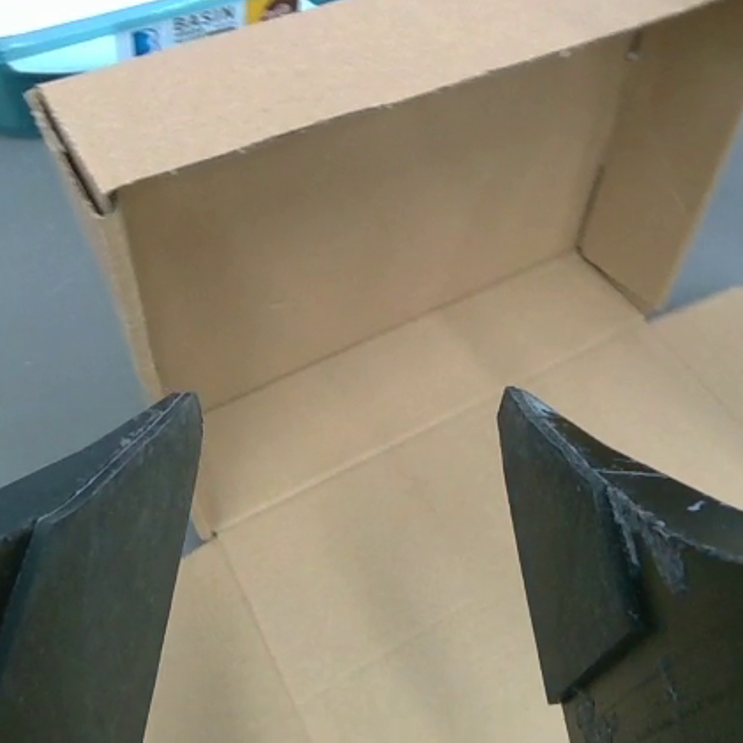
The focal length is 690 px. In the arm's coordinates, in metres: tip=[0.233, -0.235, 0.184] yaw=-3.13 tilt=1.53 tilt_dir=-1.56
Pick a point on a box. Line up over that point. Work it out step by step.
Box: at (355, 232)
Going straight down, the gripper lands at: (328, 618)
Gap right in the image ≈ 0.007 m
Gap up in the image ≈ 0.137 m
Image right, in the arm's axes = (cos(yaw), sin(yaw)) = (cos(-3.13), sin(-3.13)) = (-1.000, -0.012)
Image up, in the arm's axes = (-sin(yaw), cos(yaw)) = (0.012, -1.000)
Move = gap right · image right + gap up · image up = 0.007 · (-1.000, -0.012) + 0.137 · (0.012, -1.000) = (-0.005, -0.137) m
New position = tip + move = (0.233, -0.235) + (-0.005, -0.137) = (0.228, -0.372) m
Length of the move = √((-0.005)² + (-0.137)²) = 0.137 m
Lined up before the move (within 0.02 m)? 0.137 ≥ 0.02, so no
